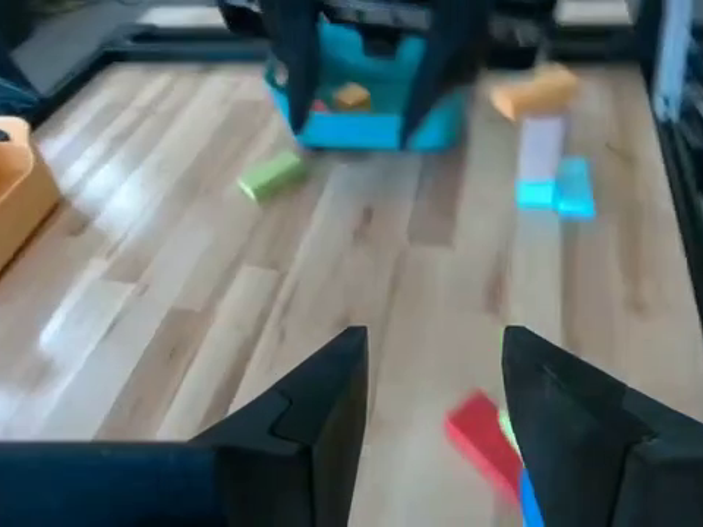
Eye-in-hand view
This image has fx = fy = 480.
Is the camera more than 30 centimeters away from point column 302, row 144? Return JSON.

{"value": true}

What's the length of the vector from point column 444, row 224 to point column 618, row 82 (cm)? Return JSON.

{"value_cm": 29.5}

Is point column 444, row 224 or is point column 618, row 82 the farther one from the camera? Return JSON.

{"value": "point column 618, row 82"}

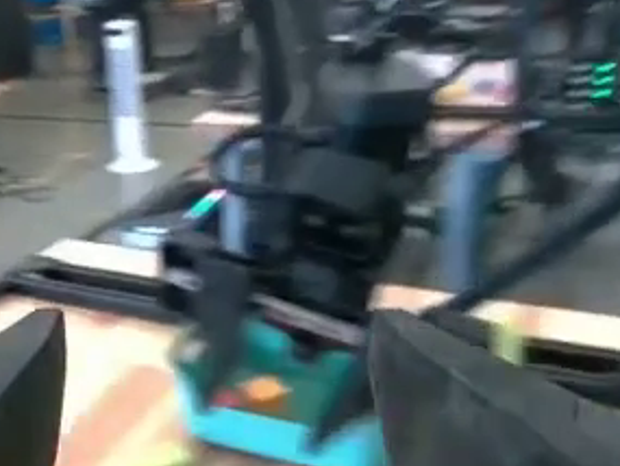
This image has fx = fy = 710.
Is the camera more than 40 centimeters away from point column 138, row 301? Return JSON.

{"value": true}

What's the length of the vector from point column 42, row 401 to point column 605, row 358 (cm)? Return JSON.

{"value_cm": 74.9}

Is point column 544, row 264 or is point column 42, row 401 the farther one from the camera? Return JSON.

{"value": "point column 544, row 264"}

